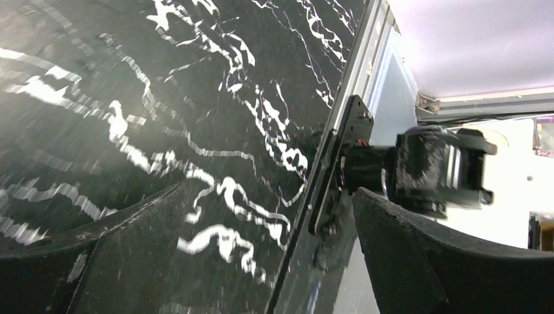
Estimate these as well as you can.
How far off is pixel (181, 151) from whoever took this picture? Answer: Roughly 8.1 inches.
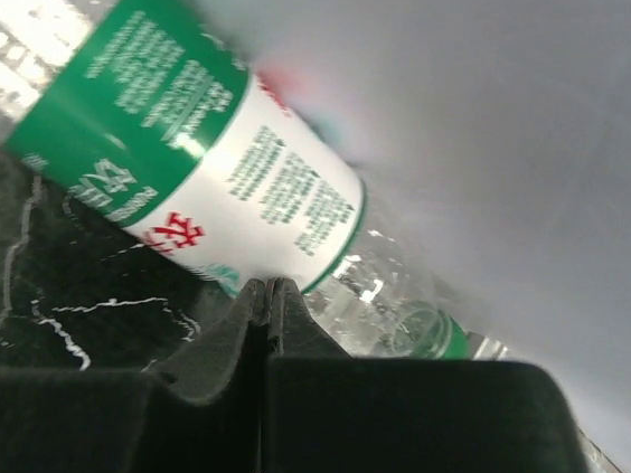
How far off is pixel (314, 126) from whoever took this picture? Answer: Roughly 5.9 inches.
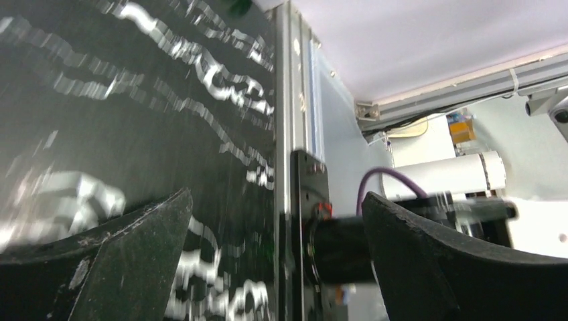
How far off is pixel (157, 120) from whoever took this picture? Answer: Roughly 6.3 inches.
